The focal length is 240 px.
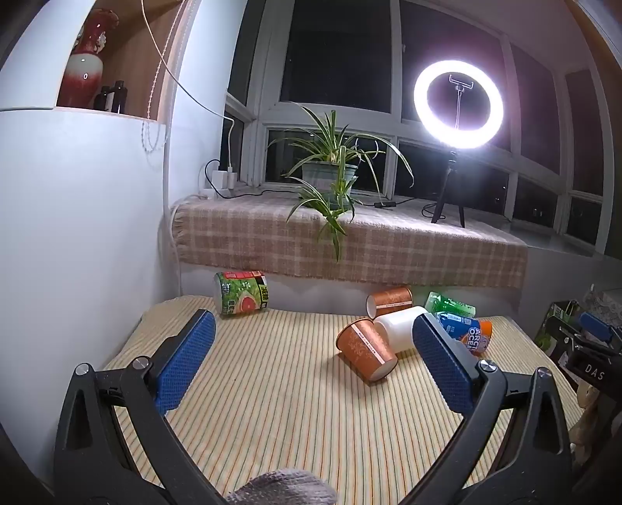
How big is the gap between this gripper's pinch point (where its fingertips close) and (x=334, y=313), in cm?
42.3

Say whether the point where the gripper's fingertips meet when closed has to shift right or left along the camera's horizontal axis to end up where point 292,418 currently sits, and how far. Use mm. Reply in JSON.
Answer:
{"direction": "left", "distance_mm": 24}

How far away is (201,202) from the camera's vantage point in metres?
0.538

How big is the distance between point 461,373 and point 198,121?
0.718 meters

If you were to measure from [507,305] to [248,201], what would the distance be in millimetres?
806

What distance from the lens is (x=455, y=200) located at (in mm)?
1196

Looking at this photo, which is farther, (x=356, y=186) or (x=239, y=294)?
(x=356, y=186)

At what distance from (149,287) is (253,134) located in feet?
3.033

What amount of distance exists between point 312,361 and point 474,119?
2.248 ft

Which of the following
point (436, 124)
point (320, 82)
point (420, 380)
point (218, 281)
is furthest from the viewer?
point (320, 82)

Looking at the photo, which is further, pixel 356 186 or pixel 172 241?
pixel 356 186

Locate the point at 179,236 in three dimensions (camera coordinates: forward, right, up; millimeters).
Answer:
(494, -307, 20)

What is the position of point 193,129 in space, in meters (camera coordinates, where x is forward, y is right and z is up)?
(0.528, -0.316, 0.309)

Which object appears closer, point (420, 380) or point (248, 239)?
point (420, 380)

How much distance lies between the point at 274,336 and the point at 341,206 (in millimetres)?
267

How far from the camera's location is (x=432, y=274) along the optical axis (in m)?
0.494

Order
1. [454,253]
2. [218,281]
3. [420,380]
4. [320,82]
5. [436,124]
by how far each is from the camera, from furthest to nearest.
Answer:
[320,82]
[436,124]
[454,253]
[218,281]
[420,380]

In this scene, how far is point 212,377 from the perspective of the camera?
0.932 feet

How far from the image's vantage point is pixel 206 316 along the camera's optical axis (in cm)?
9.6

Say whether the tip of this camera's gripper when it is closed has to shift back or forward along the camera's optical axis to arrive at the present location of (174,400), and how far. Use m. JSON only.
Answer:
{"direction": "back", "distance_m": 0.070}

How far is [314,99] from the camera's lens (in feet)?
3.531

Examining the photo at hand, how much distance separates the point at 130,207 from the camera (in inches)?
14.42

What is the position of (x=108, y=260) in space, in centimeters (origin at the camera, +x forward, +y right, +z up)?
(31.3, -36.4, -2.7)

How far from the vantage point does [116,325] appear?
326 millimetres

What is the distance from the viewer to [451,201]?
1200 millimetres

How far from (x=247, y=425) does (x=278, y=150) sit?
1208 mm

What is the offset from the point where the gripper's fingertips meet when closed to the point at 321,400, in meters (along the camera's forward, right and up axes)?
(0.142, 0.014, -0.173)
